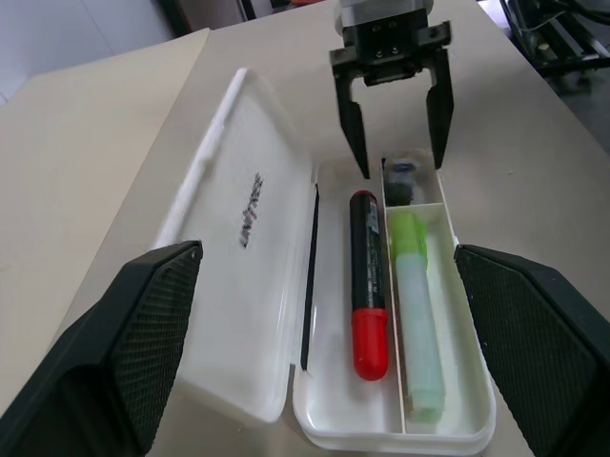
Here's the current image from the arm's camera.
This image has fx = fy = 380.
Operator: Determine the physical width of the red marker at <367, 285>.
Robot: about 0.018 meters
